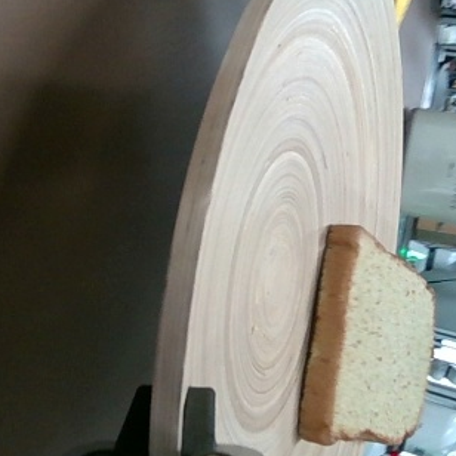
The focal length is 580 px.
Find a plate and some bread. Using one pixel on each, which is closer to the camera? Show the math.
Plate: pixel (279, 182), depth: about 22.8 cm
Bread: pixel (375, 338), depth: about 30.6 cm
Compare the depths: 22.8 < 30.6
Answer: plate
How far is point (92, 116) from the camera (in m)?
0.191
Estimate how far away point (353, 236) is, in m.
0.287
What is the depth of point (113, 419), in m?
0.249
